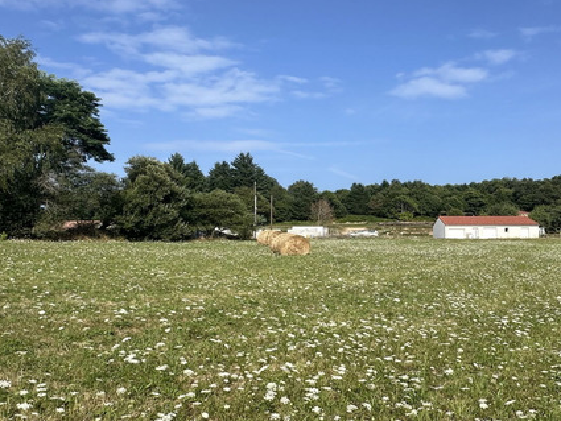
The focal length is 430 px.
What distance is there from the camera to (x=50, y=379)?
7.02 m

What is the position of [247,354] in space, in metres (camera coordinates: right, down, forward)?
(-0.59, 2.82, 8.53)

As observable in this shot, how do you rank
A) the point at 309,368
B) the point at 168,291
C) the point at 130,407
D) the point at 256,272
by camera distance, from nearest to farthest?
1. the point at 130,407
2. the point at 309,368
3. the point at 168,291
4. the point at 256,272

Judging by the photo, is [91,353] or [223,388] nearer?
[223,388]

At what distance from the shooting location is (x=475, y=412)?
5872 millimetres

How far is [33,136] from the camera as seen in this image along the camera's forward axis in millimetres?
50507

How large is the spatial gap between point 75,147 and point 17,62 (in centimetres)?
1319

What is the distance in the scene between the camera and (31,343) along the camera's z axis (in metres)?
8.84

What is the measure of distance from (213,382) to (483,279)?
710 inches

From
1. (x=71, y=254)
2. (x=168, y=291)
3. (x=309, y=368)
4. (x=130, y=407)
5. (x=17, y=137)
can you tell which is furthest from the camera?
(x=17, y=137)

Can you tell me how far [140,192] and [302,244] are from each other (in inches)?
1108

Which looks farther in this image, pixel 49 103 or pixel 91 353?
pixel 49 103

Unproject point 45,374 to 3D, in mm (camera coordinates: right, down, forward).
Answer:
(-3566, 2548, 7219)

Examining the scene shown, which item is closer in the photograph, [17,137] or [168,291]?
[168,291]

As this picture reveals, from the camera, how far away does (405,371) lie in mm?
7670

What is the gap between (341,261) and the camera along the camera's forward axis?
1162 inches

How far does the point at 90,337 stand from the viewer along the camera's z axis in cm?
945

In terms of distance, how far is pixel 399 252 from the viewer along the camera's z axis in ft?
135

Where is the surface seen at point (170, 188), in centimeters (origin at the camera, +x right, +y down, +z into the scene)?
(-1400, -291, 5955)

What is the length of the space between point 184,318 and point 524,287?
603 inches

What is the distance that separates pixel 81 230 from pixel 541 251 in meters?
56.4

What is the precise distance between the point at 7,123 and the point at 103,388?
51010mm

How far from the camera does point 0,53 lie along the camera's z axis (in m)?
52.6
